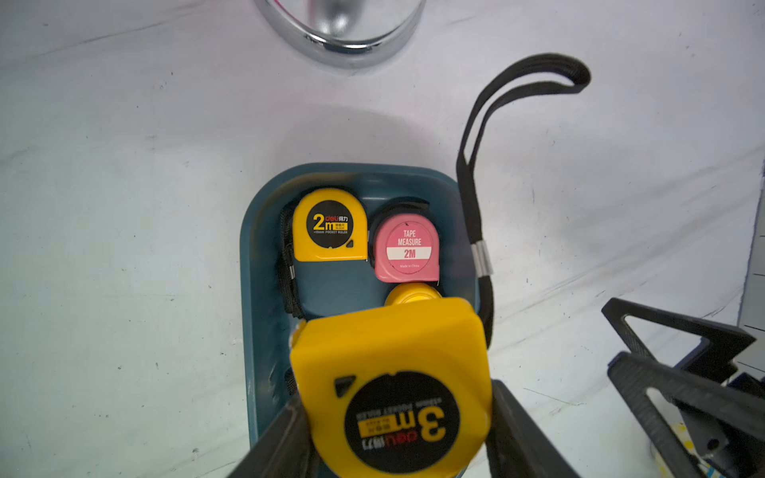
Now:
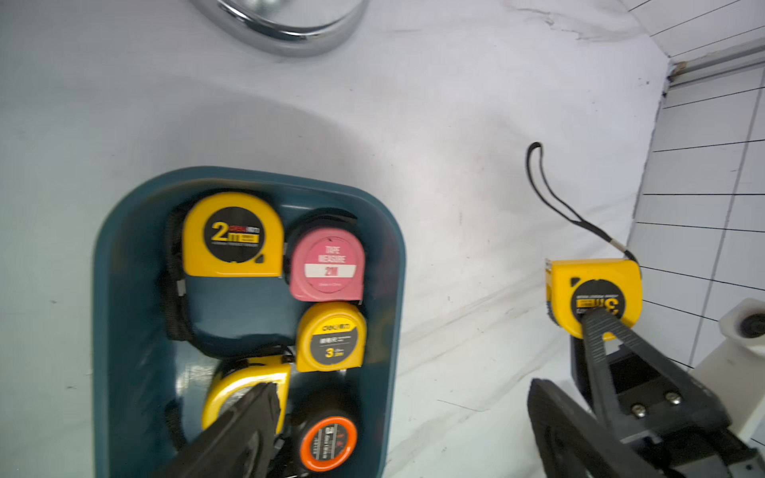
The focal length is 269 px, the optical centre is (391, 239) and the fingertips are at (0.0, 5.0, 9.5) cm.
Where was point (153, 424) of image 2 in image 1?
[277, 387]
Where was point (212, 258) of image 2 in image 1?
[314, 245]
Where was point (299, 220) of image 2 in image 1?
[379, 210]
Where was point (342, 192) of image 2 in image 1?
[416, 174]
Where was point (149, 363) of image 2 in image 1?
[273, 334]
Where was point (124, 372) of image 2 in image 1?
[260, 341]
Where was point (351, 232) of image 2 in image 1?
[424, 216]
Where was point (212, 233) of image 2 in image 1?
[313, 224]
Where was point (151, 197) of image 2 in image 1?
[270, 196]
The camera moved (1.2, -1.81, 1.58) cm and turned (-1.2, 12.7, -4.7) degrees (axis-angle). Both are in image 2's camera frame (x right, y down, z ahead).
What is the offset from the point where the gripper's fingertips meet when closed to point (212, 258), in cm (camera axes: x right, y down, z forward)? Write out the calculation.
Same point in image 1: (314, 245)
Lens distortion: small
Without the rotation = (314, 245) rotated by (1.2, -12.7, 4.7) degrees = (244, 230)
Disparity in x = 244 - 212 = 32 px
Pixels from centre = 244 - 391 = -147 px
Depth = (focal length × move right - pixels from centre × move ahead) / disparity = (269 × 1.2 - (-147) × 1.58) / 32 = (322.8 - (-232.26)) / 32 = 555.06 / 32 = 17.3 cm
Right of the camera = (x - centre x) × depth / focal length = (212 - 391) × 17.3 / 269 = -11.5 cm
Down from the camera = (y - centre y) × depth / focal length = (258 - 239) × 17.3 / 269 = 1.2 cm
Offset = (right, down, depth) - fingertips = (-11.5, 1.2, 17.3) - (0.0, 5.0, 9.5) = (-11.5, -3.8, 7.8) cm
Would the fingertips close on that exact spot? no
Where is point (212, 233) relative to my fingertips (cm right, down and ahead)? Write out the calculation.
Same point in image 1: (313, 224)
Lens distortion: small
Without the rotation = (313, 224) rotated by (1.2, -12.7, 4.7) degrees = (245, 207)
Disparity in x = 245 - 212 = 33 px
Pixels from centre = 245 - 391 = -146 px
Depth = (focal length × move right - pixels from centre × move ahead) / disparity = (269 × 1.2 - (-146) × 1.58) / 33 = (322.8 - (-230.68)) / 33 = 553.48 / 33 = 16.8 cm
Right of the camera = (x - centre x) × depth / focal length = (212 - 391) × 16.8 / 269 = -11.2 cm
Down from the camera = (y - centre y) × depth / focal length = (233 - 239) × 16.8 / 269 = -0.4 cm
Offset = (right, down, depth) - fingertips = (-11.2, -0.4, 16.8) - (0.0, 5.0, 9.5) = (-11.2, -5.4, 7.3) cm
Would the fingertips close on that exact spot? no
